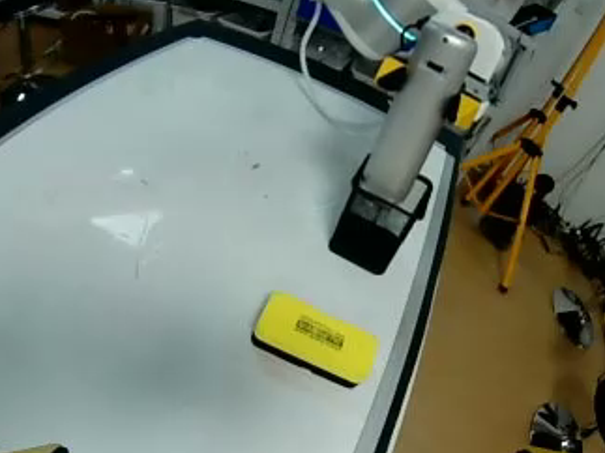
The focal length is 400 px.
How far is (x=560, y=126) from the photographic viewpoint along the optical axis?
2017mm

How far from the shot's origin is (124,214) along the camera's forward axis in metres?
0.40

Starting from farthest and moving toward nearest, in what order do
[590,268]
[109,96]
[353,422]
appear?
[590,268] → [109,96] → [353,422]

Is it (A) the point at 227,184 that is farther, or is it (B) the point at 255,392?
(A) the point at 227,184

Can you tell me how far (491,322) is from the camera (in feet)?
5.08

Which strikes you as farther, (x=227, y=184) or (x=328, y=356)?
(x=227, y=184)

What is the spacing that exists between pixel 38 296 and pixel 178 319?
0.14 meters

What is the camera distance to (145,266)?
36.6 cm

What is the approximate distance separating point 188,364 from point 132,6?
2.54 m

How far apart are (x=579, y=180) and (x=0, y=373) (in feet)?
9.41

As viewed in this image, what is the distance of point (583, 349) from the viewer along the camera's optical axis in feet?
5.38

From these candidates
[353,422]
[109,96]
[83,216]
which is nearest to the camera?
[353,422]

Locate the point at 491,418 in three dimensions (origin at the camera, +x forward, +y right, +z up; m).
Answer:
(1.227, 0.719, -0.691)

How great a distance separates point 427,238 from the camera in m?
0.52

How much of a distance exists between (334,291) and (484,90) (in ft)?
0.86

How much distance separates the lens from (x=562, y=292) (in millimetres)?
1854

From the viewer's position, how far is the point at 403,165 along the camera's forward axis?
0.36m

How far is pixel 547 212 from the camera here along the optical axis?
228.1 cm

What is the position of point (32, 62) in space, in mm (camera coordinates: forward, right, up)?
(1633, -1417, 945)

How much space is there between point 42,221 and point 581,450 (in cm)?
193.3

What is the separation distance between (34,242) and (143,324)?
158 mm

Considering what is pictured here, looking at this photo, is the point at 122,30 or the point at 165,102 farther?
the point at 122,30

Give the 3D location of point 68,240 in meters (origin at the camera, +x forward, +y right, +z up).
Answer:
(0.359, -0.242, -0.007)
